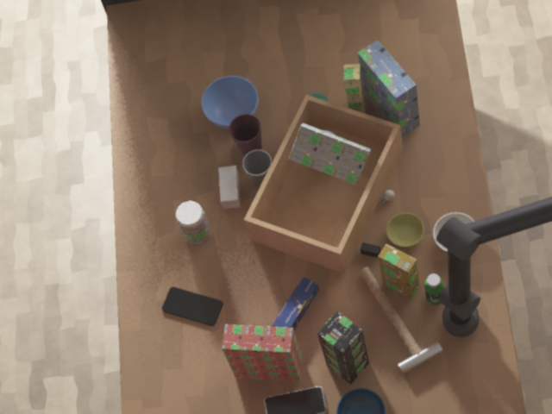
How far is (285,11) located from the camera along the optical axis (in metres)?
4.04

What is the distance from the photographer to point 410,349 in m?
3.54

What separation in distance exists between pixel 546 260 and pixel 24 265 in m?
1.65

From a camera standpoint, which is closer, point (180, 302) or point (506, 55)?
point (180, 302)

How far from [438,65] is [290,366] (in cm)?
95.3

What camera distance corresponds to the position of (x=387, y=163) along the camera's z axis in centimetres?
370.5

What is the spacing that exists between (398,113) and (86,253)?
4.670 feet

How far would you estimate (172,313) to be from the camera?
3.67 meters

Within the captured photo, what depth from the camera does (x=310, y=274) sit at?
367.9 cm

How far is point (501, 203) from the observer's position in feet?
15.12

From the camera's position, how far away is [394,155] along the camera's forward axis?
147.50 inches

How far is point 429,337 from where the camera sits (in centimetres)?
356.3

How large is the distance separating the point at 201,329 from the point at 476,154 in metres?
0.83

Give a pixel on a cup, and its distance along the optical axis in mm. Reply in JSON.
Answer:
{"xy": [257, 166], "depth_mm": 3804}

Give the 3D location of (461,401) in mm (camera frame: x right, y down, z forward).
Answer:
(437, 460, 3482)

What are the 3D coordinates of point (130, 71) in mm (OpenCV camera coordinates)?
(-396, -370, 4018)

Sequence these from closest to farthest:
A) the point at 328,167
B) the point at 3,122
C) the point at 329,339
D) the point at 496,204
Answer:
the point at 329,339
the point at 328,167
the point at 496,204
the point at 3,122

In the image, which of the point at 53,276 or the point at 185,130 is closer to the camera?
the point at 185,130
